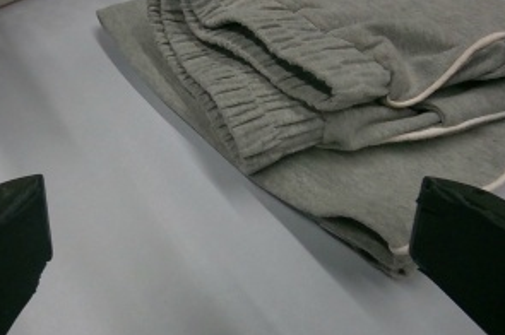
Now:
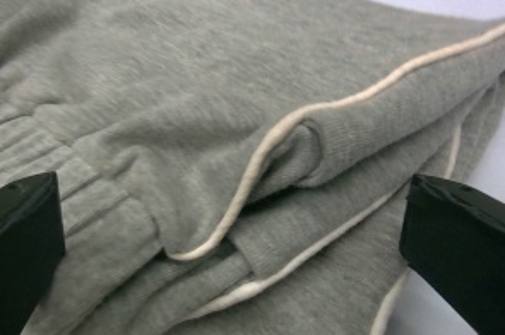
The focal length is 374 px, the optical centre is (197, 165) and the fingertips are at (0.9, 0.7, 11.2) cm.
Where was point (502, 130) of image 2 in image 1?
out of view
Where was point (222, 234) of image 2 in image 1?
[428, 94]
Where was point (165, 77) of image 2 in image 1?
[379, 18]
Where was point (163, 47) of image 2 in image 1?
[369, 5]
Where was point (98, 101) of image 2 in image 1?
[340, 15]
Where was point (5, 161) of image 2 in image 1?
[290, 24]
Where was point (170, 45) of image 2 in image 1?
[374, 5]
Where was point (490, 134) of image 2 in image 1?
out of view
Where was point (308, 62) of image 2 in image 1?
[488, 26]
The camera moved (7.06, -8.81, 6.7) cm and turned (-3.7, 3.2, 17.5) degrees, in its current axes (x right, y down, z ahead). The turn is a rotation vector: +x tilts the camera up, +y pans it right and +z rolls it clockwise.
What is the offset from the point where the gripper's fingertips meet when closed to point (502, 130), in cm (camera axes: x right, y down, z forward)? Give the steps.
Match in image 1: out of view, so can't triangulate
Depth by eye ≈ 12.7 cm
Right of the camera = (x − centre x) × depth ÷ focal length = (502 − 197) × 12.7 ÷ 374 = 10.4 cm
Down from the camera = (y − centre y) × depth ÷ focal length = (130 − 165) × 12.7 ÷ 374 = -1.2 cm
From the fingertips = (right, down, depth) − fingertips = (10.4, -1.2, 12.7) − (0.9, 0.7, 11.2) = (9.5, -1.9, 1.5) cm
Would the fingertips close on that exact spot? no
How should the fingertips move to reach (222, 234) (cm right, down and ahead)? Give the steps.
Match in image 1: (428, 94)
Lens distortion: small
Without the rotation = (428, 94) rotated by (3.7, -3.2, -17.5) degrees = (370, 9)
Shift in y = 9 − 234 = -225 px
Pixels from centre = 9 − 165 = -156 px
Depth = (focal length × move down − pixels from centre × move ahead) ÷ shift = (374 × (-8.81) − (-156) × 6.7) ÷ (-225) = (-3294.94 − (-1045.2)) ÷ (-225) = -2249.74 ÷ (-225) = 10.0 cm
Right of the camera = (x − centre x) × depth ÷ focal length = (222 − 197) × 10.0 ÷ 374 = 0.7 cm
Down from the camera = (y − centre y) × depth ÷ focal length = (234 − 165) × 10.0 ÷ 374 = 1.8 cm
From the fingertips = (right, down, depth) − fingertips = (0.7, 1.8, 10.0) − (0.9, 0.7, 11.2) = (-0.2, 1.1, -1.2) cm
Would the fingertips close on that exact spot? yes
